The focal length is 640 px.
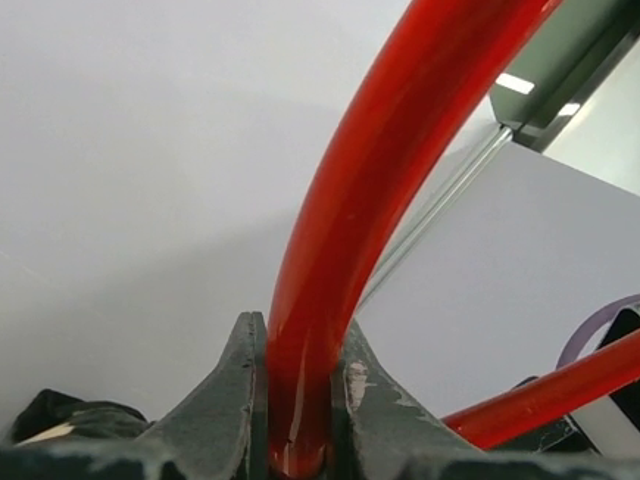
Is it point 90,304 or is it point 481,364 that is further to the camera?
point 481,364

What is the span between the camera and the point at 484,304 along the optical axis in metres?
1.06

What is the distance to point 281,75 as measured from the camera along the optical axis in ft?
2.75

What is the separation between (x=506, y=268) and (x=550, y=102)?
745 millimetres

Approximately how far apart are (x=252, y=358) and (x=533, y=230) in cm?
105.2

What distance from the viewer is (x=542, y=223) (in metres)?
1.09

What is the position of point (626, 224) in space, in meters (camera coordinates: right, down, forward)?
(0.499, -0.025, 1.039)

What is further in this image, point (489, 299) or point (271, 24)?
point (489, 299)

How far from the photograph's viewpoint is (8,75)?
0.61m

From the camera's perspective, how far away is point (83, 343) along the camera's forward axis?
819 millimetres

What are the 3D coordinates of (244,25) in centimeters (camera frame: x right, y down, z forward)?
(-9.0, -25.7, 76.5)

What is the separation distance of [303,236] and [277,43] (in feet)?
2.49

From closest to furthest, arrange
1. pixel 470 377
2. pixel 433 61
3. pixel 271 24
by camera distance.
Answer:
pixel 433 61
pixel 271 24
pixel 470 377

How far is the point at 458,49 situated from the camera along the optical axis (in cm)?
7.3

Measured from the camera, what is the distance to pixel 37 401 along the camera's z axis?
0.80 m

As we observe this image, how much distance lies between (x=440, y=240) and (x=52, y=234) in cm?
67.6

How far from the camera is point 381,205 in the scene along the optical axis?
86 millimetres

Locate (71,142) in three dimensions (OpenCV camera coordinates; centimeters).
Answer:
(-26.9, -10.6, 68.5)

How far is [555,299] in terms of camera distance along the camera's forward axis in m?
1.01

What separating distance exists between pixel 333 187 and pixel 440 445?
36mm

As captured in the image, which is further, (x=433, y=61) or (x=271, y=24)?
(x=271, y=24)

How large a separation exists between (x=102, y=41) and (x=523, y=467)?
703 millimetres

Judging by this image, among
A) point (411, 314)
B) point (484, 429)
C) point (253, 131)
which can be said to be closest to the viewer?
point (484, 429)
